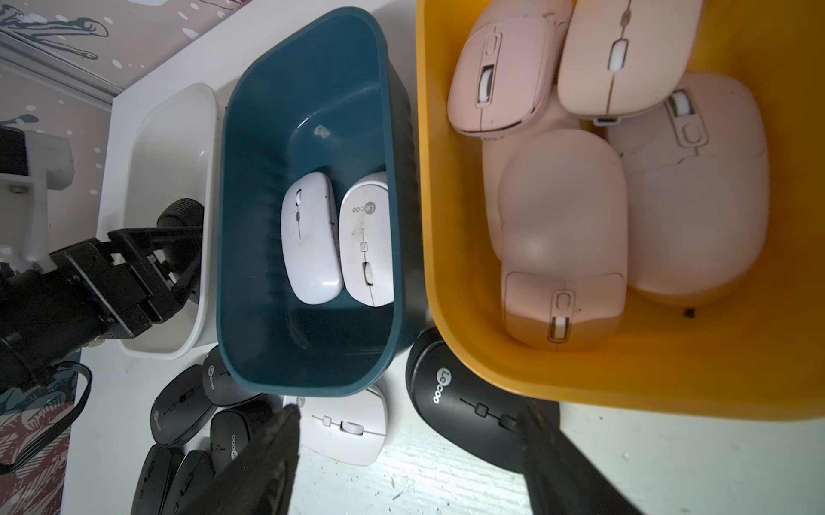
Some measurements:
For the loose white mouse at x=344, y=423, give the up-or-down offset from the gripper's boresight in the wrist image. A rough figure will do.
The TCP, moving up or down in the tool frame to center on the loose white mouse at x=344, y=423, needs to go 11 centimetres down.
How far off is the teal bin at x=312, y=370 from whoever took this picture? A rough figure will do.
Relative to the camera, the teal bin at x=312, y=370 sits at a depth of 21 centimetres.
What's the approach-axis offset to the black mouse at x=465, y=406 from the fingertips? A rough figure will do.
Projected onto the approach axis, the distance from the fingertips to the black mouse at x=465, y=406 comes to 5 centimetres.
Left or right of the claw is the black mouse at x=465, y=406?
For alignment with the black mouse at x=465, y=406, the direction of travel is right.
Estimate the straight-line distance from the gripper tips to the yellow bin at x=626, y=378. A rough figure will do.
Right now, the yellow bin at x=626, y=378 is 10 centimetres from the gripper tips.
